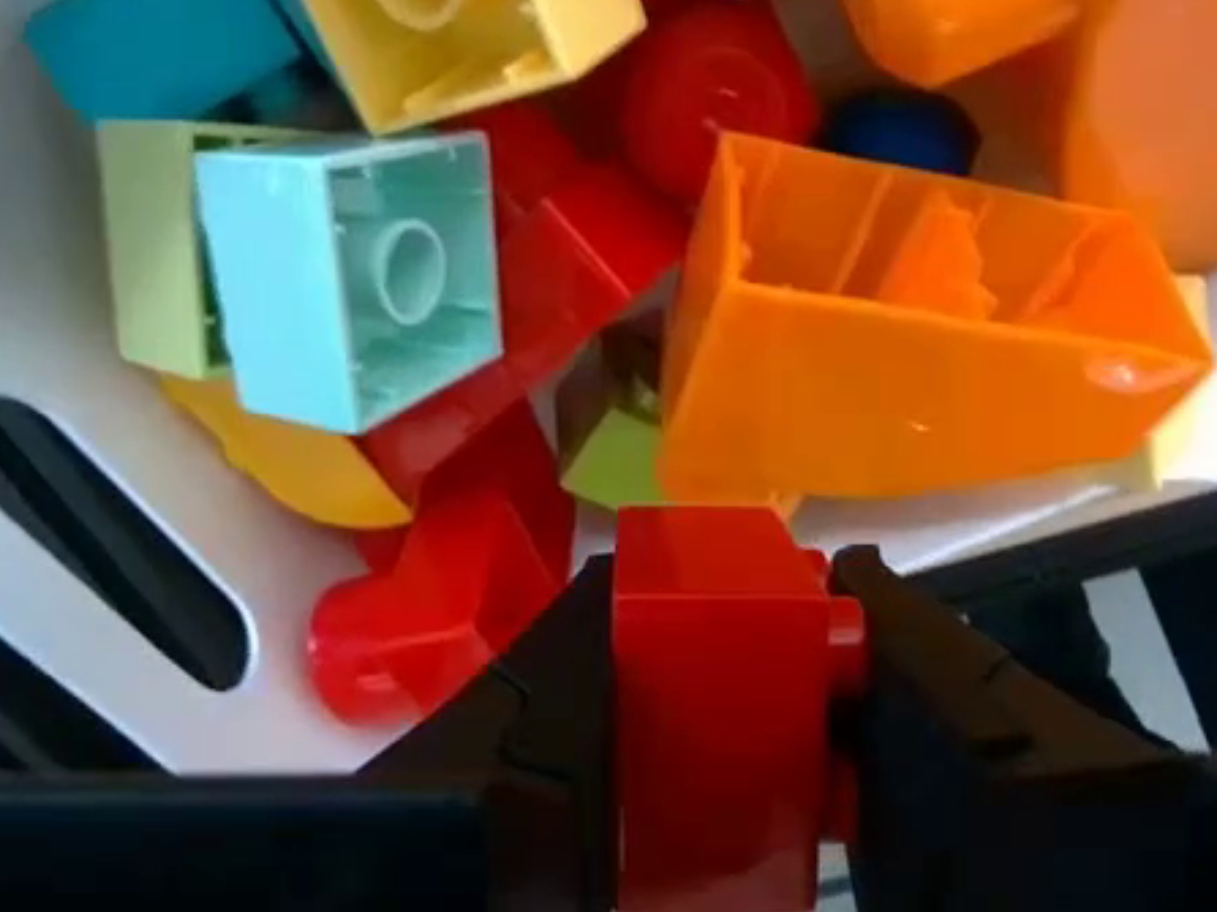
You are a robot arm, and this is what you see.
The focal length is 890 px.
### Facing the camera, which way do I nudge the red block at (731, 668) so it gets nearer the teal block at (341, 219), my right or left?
right

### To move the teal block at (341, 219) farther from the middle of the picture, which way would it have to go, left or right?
left

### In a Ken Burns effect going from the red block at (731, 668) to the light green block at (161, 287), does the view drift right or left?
left

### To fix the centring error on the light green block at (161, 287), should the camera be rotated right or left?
left

